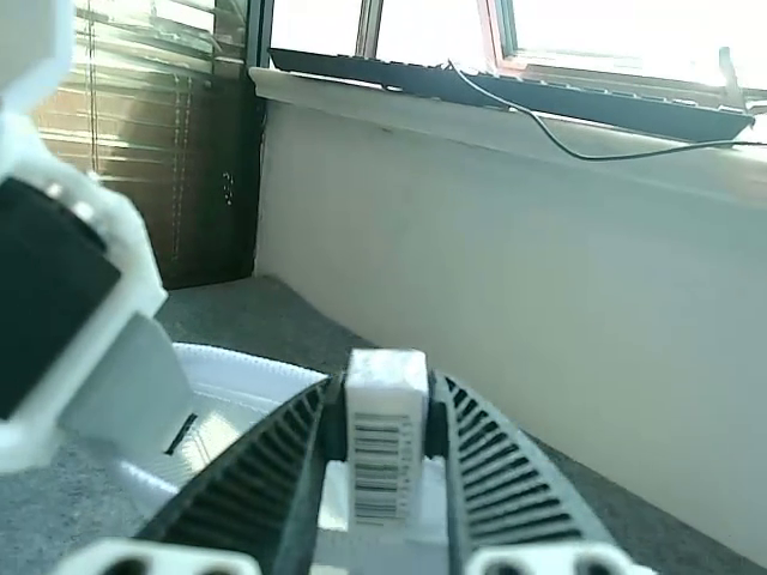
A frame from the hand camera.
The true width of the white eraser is 1.7 cm.
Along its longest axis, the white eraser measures 4.1 cm.
